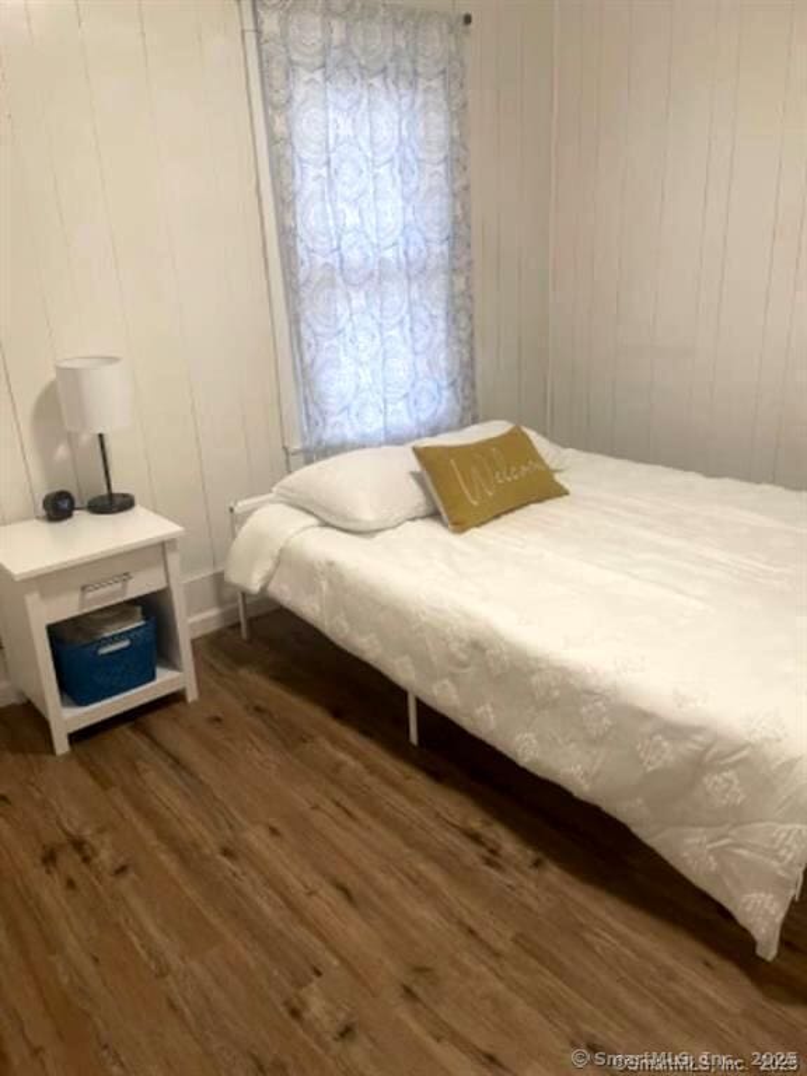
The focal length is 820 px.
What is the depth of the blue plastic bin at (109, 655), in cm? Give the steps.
Edge pixels: (52, 659), (157, 659)
Real span ≈ 31.5 cm
Span in the image = 157 - 52 = 105 px
Distance from the camera = focal length · real span / span in the image = 820 · 31.5 / 105 = 246.0 cm
